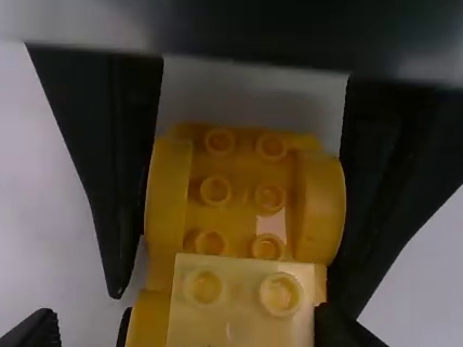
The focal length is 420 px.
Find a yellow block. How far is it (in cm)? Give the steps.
Pixel: (240, 333)
Opposite edges: (166, 342), (311, 343)
Size in pixels = √((311 - 166)² + (343 - 342)²) = 145 px
Real size ≈ 3.2 cm
Depth = focal length · real size / size in pixels = 420 · 3.2 / 145 = 9.3 cm
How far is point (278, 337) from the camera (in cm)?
9.4
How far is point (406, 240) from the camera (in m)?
0.101
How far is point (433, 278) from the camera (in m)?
0.140
